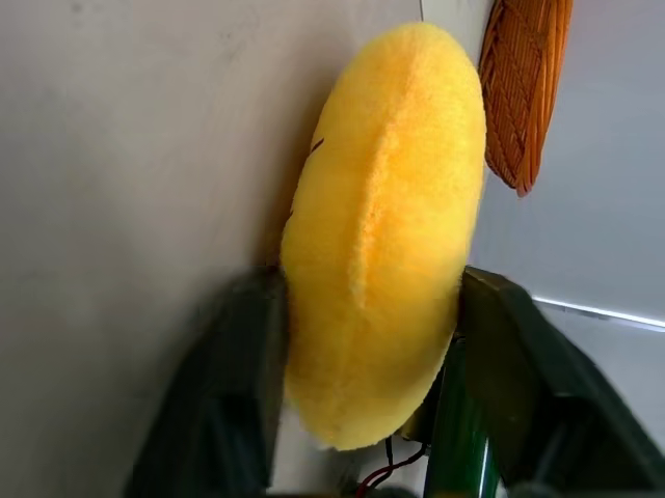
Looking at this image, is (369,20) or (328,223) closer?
(328,223)

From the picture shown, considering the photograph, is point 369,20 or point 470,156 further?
point 369,20

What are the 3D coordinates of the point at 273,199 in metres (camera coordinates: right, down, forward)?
(-0.013, -0.012, 0.095)

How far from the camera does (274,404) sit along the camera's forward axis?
73 mm

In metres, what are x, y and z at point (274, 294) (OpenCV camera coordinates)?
(-0.011, 0.008, 0.078)

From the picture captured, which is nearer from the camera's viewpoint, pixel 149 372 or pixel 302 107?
pixel 149 372

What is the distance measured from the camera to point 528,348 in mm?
67

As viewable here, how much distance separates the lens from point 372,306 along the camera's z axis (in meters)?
0.078

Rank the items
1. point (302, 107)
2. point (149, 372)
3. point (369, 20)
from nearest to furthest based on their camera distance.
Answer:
point (149, 372) < point (302, 107) < point (369, 20)

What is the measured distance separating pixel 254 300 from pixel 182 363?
0.054ft

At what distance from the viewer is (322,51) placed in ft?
0.355

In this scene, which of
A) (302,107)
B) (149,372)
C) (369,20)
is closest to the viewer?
(149,372)

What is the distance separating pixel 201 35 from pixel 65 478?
0.077m

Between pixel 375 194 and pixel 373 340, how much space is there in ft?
0.093

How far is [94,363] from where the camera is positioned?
0.208 ft

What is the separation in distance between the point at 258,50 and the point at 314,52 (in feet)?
0.075

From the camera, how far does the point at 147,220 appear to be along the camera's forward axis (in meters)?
0.067

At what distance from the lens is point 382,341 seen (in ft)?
0.264

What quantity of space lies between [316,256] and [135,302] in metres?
0.033

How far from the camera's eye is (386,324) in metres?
0.079

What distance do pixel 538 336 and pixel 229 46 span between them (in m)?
0.078

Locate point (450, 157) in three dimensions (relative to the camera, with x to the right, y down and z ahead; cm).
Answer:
(2.5, -2.0, 8.5)

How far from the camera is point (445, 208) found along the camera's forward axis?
0.084 m
